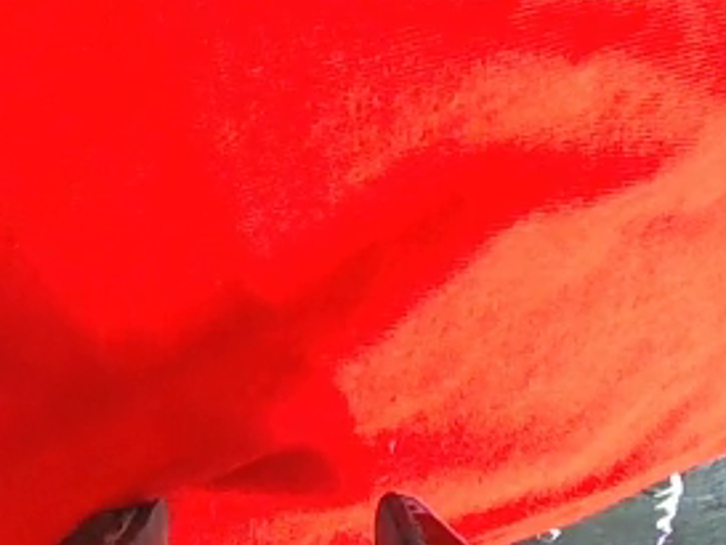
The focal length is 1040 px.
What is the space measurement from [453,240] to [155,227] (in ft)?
0.132

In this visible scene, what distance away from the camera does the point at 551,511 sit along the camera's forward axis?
18.3 cm

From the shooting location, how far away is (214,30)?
11.4 centimetres

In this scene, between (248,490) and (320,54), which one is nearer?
(320,54)

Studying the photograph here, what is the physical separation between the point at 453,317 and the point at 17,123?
2.58 inches

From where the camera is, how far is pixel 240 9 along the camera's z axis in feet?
0.372

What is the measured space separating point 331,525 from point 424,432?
0.067 ft

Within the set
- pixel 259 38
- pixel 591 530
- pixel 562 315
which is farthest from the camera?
pixel 591 530

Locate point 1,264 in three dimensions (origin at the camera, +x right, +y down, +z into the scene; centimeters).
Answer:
(-4.2, -0.1, 11.8)

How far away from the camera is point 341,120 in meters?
0.125

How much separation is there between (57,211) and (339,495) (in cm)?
6.3

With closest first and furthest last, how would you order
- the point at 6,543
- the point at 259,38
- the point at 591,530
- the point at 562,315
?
1. the point at 259,38
2. the point at 6,543
3. the point at 562,315
4. the point at 591,530

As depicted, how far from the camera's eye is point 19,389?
0.419 feet

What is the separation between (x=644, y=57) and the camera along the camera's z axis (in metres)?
0.138

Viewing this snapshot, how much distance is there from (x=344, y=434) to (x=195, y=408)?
0.076 feet

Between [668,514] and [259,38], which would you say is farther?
[668,514]

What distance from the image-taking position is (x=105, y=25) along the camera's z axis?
10.9cm

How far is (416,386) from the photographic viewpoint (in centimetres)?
15.1

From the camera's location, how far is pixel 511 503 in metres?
0.177

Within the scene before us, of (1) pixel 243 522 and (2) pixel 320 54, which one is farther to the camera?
(1) pixel 243 522

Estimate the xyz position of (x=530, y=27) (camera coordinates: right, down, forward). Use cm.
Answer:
(2.0, -2.9, 12.9)

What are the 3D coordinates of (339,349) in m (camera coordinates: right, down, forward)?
(-0.003, 0.011, 0.140)

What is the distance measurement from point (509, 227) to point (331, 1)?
4.1 centimetres
